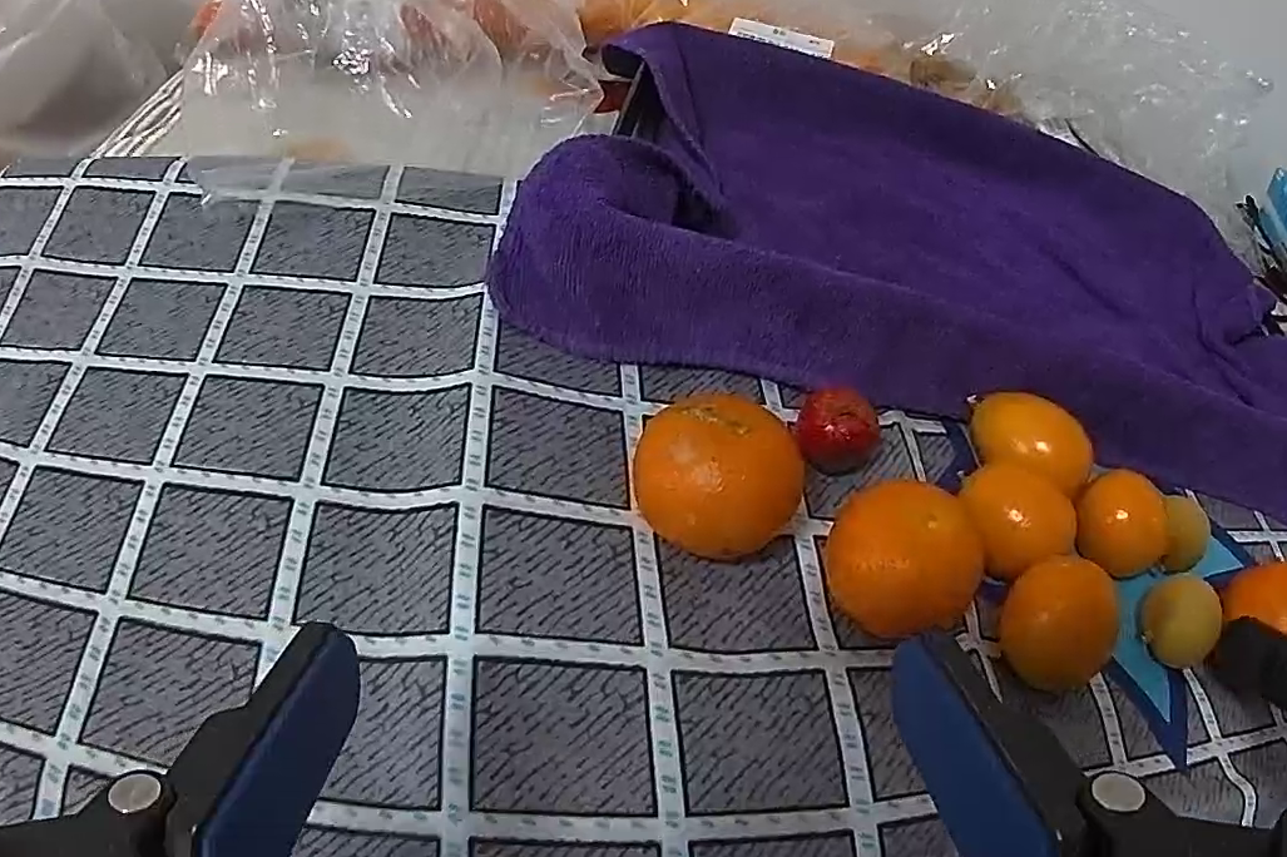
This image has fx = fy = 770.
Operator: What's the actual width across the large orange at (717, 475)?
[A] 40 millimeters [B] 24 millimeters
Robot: [A]
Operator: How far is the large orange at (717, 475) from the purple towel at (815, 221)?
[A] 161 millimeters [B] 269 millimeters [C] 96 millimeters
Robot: [A]
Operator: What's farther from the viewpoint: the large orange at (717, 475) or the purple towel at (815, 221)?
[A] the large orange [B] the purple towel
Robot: [B]
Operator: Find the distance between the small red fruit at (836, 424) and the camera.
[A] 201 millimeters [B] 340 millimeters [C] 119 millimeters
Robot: [A]
